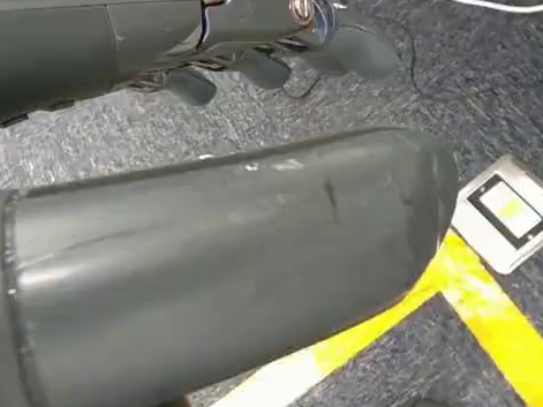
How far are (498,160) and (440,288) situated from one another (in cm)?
18.3

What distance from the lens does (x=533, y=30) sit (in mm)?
668

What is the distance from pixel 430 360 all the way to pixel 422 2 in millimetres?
520

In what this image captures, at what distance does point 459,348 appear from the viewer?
59.2cm

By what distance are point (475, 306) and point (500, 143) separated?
21.4 centimetres

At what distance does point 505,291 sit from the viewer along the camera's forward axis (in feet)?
1.94

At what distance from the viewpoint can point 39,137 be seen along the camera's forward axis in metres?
0.98

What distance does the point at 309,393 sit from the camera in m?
0.64

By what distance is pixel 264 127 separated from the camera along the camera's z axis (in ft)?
2.58

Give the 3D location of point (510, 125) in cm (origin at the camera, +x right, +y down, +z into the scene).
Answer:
(31.5, -10.4, 64.3)

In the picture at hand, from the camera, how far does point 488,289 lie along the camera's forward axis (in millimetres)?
599

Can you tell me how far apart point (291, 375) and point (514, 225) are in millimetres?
341

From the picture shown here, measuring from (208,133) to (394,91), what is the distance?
0.31 metres

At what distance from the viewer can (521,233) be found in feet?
1.97

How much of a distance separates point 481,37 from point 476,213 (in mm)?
262

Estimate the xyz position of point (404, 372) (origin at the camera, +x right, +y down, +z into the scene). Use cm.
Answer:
(16.1, 20.6, 60.7)

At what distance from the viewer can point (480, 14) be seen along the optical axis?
70.4 cm

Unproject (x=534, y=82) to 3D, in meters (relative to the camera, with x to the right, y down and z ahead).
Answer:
(0.350, -0.162, 0.647)
